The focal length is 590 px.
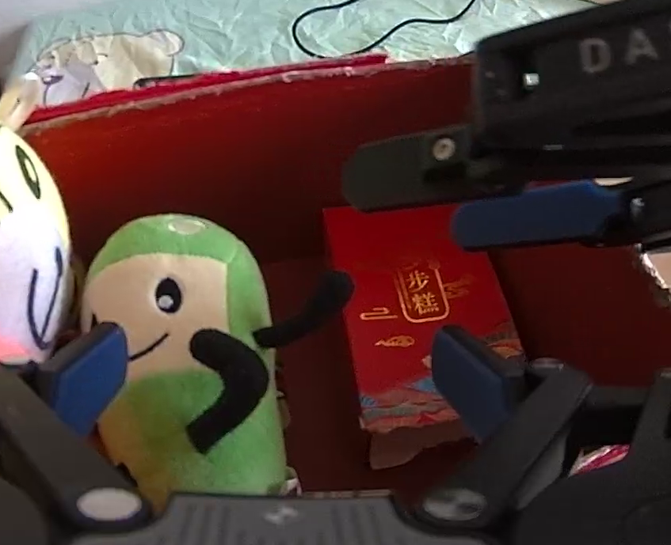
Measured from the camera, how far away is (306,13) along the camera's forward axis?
500 mm

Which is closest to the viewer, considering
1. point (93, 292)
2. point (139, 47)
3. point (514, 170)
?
point (514, 170)

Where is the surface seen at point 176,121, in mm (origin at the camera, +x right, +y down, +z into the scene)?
(-68, -64, 241)

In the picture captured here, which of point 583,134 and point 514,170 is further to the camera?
point 514,170

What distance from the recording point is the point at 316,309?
20.5cm

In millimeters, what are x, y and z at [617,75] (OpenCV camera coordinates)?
(43, -28, 78)

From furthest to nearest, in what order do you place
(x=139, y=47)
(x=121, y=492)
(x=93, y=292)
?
(x=139, y=47) > (x=93, y=292) > (x=121, y=492)

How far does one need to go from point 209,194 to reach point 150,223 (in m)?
0.065

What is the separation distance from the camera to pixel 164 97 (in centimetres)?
23.1

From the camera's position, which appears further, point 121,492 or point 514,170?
point 514,170

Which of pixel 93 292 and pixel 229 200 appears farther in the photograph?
pixel 229 200

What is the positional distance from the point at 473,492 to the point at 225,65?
46.1cm

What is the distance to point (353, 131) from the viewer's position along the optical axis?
273 millimetres

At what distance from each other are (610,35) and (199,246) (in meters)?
0.166

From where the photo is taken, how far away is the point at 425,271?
0.945 feet

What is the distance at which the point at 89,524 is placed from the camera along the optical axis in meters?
0.058

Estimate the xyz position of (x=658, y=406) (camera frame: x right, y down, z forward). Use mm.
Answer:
(51, 23, 82)

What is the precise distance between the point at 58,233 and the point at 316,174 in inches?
5.29

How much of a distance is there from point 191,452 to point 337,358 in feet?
0.398

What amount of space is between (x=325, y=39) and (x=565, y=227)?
0.387m

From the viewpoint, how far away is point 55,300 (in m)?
0.192

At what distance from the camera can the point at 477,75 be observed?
0.310ft

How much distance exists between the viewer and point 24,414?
7.8 centimetres
